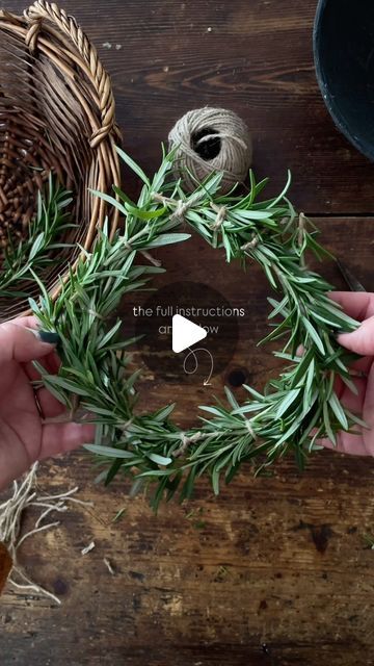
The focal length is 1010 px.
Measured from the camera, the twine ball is 35.7 inches away.
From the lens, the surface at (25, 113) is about 37.3 inches away.
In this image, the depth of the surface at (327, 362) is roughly 29.5 inches.
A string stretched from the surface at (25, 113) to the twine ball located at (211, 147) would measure 7.2 inches.
